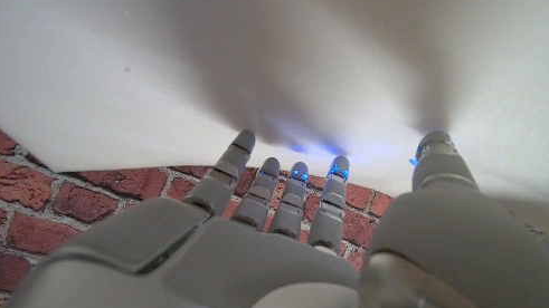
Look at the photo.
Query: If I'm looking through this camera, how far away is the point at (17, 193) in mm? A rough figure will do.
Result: 434
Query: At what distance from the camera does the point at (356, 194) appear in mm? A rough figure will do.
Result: 496
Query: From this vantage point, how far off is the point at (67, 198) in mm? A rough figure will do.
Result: 442
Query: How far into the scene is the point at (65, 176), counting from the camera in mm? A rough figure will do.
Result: 438
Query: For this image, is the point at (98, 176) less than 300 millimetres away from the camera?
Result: no
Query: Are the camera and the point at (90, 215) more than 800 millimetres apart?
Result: no
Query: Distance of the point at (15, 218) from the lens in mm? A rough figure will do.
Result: 438
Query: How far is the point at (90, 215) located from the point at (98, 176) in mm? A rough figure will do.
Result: 64
